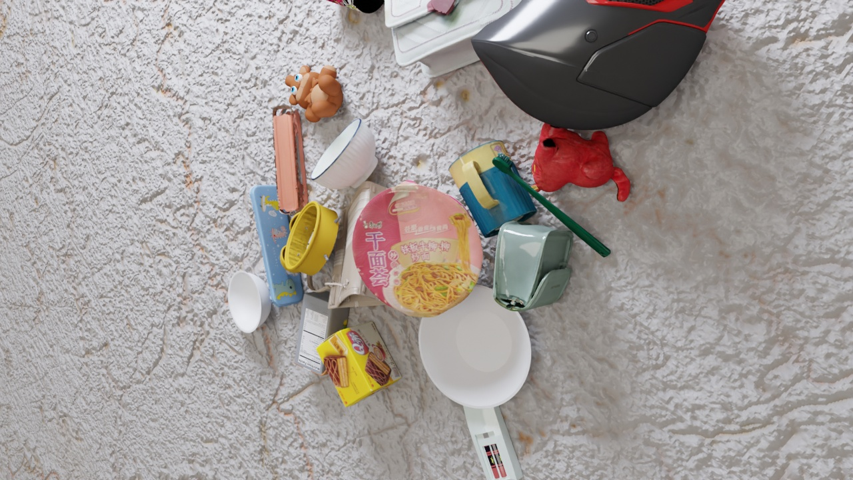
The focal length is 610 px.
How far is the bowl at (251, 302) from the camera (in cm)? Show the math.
Edge pixels: (249, 272), (249, 333)
Physical span ≈ 10.8 cm
Span in the image = 333 − 272 = 61 px
Depth = focal length × physical span / span in the image = 610 × 10.8 / 61 = 108.0 cm
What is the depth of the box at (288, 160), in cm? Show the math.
Edge pixels: (283, 105), (293, 214)
Physical span ≈ 18.5 cm
Span in the image = √((293 − 283)² + (214 − 105)²) = 109 px
Depth = focal length × physical span / span in the image = 610 × 18.5 / 109 = 103.5 cm
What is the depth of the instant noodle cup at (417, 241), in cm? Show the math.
Edge pixels: (417, 184), (417, 317)
Physical span ≈ 18.1 cm
Span in the image = 317 − 184 = 133 px
Depth = focal length × physical span / span in the image = 610 × 18.1 / 133 = 83.0 cm
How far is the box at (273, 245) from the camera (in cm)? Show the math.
Edge pixels: (266, 185), (289, 304)
Physical span ≈ 20.9 cm
Span in the image = √((289 − 266)² + (304 − 185)²) = 121 px
Depth = focal length × physical span / span in the image = 610 × 20.9 / 121 = 105.4 cm
